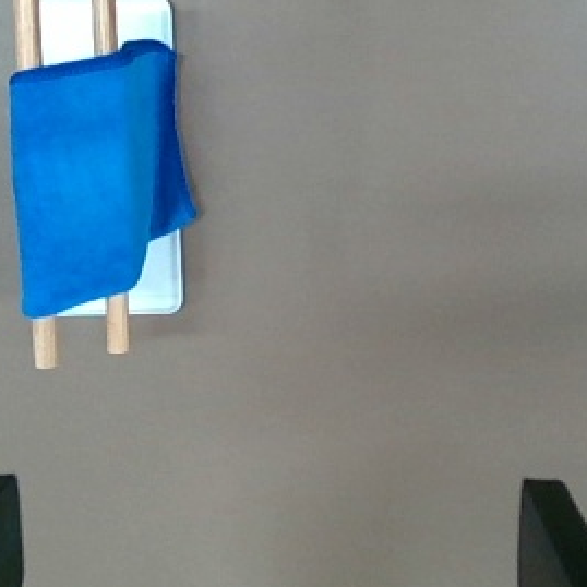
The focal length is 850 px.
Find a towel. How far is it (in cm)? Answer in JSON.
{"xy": [101, 184], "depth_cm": 52.5}
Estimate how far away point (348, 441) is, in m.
0.68
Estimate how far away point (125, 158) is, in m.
0.54
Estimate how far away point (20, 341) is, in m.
0.66
